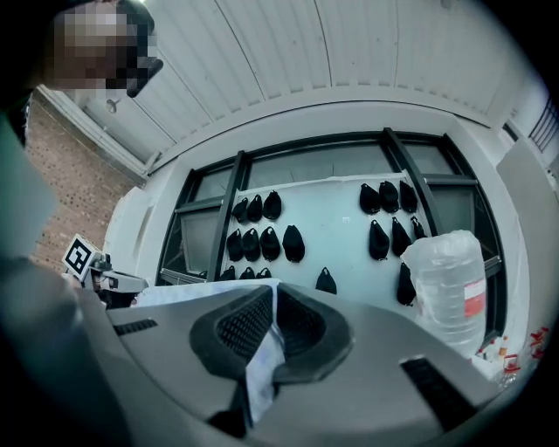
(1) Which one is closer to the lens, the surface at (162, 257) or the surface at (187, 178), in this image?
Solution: the surface at (162, 257)
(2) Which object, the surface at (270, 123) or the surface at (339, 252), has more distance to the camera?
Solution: It's the surface at (270, 123).
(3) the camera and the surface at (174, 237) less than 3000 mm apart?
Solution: Yes.
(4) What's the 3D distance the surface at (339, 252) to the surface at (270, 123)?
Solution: That's roughly 1339 mm.
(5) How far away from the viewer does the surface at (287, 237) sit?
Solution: The depth is 905 mm.
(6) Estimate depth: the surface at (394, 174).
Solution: Around 879 mm.
